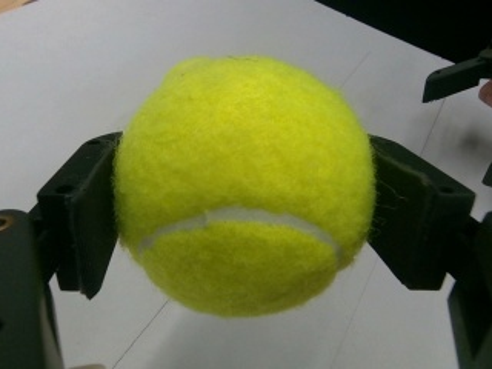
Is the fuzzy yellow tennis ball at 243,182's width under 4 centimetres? no
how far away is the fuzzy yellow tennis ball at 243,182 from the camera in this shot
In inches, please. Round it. 3 inches
